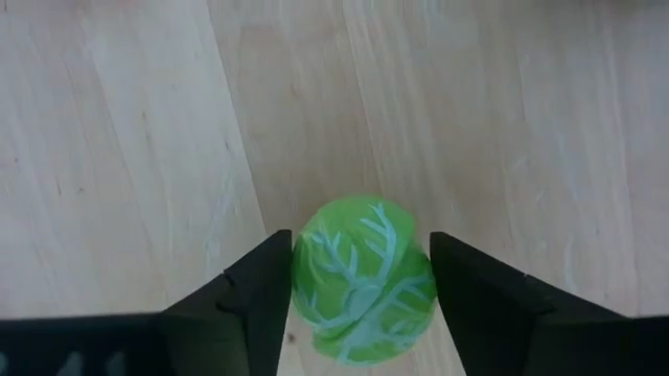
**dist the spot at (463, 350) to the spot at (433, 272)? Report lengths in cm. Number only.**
2.4

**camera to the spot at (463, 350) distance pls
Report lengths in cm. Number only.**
8.8

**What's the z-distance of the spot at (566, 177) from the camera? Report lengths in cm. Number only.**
12.8

